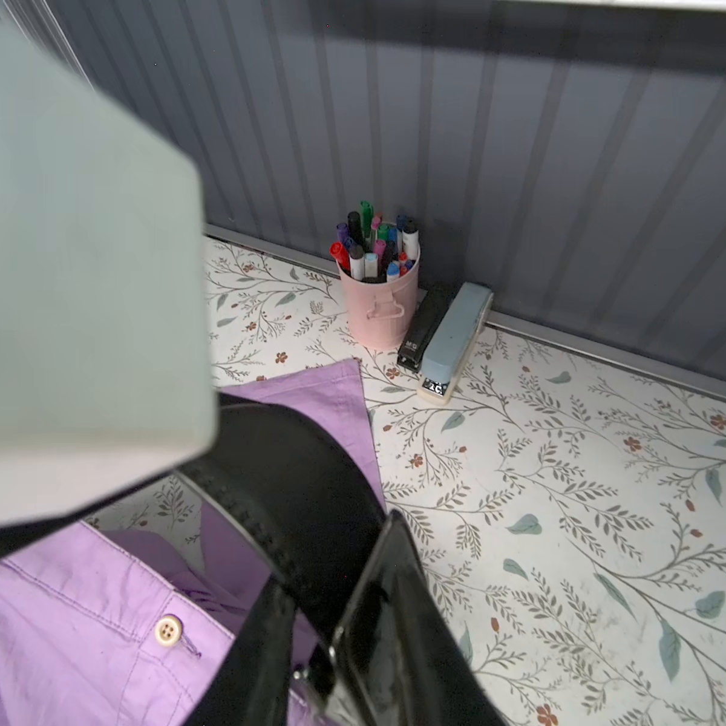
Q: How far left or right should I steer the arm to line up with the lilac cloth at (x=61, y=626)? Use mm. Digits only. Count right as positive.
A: -172
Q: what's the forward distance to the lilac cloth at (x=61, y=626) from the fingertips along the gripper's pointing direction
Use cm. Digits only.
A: 8.5
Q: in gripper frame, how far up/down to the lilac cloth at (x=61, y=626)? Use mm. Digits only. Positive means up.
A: -154
